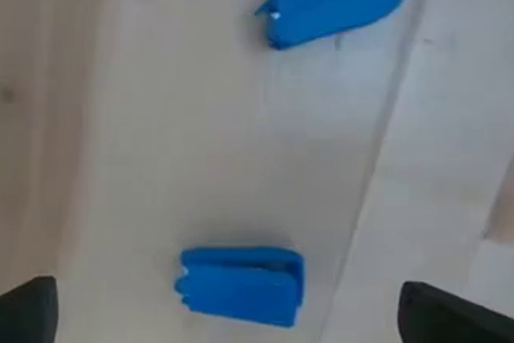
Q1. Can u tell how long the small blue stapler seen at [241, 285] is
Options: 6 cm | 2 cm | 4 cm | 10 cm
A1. 4 cm

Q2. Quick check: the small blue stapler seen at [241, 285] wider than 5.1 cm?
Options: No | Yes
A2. No

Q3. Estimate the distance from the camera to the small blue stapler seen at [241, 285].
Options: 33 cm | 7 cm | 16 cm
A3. 16 cm

